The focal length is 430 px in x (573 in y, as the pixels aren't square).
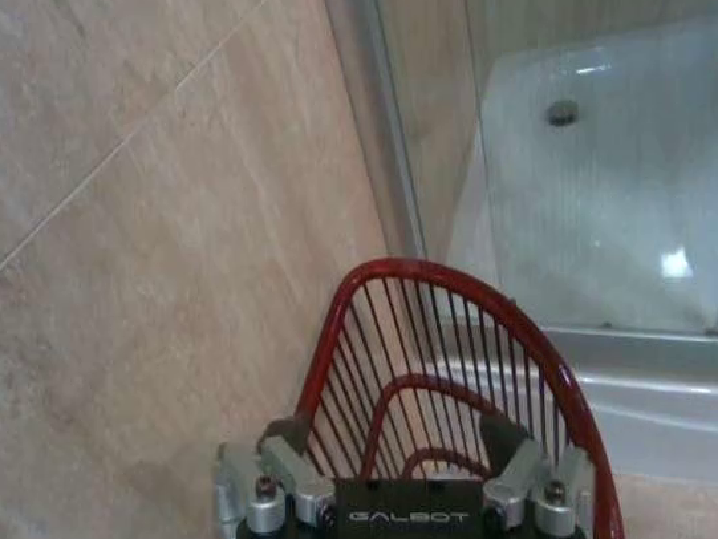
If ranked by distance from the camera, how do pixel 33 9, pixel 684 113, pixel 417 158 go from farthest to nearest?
pixel 417 158 → pixel 684 113 → pixel 33 9

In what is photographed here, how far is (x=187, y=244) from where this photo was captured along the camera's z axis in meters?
0.28

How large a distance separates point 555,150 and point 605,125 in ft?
0.16

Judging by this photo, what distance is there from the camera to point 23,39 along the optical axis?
201 mm

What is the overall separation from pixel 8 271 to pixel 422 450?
1.547 ft

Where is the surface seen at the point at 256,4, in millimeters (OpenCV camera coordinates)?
(-76, -148, 329)

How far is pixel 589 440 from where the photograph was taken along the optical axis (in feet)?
0.86

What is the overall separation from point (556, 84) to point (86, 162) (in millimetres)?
388

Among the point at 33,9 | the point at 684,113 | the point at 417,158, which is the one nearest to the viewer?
the point at 33,9

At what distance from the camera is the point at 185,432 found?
28.6 cm

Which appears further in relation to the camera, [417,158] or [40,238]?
[417,158]

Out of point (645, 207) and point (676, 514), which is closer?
point (645, 207)

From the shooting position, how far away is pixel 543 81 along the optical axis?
413mm

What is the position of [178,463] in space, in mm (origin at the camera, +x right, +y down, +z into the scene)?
(-117, 95, 282)

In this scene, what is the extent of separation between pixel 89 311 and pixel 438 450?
17.38 inches

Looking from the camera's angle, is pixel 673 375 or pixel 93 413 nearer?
pixel 93 413

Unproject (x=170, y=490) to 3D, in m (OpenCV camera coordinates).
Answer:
(-0.121, 0.107, 0.277)

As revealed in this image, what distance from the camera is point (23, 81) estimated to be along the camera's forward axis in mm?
202

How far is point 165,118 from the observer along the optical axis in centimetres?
26.6

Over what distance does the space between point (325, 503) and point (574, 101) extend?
0.40 metres

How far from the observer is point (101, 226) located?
9.25 inches

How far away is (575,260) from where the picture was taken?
498 mm

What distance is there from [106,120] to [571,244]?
0.46m
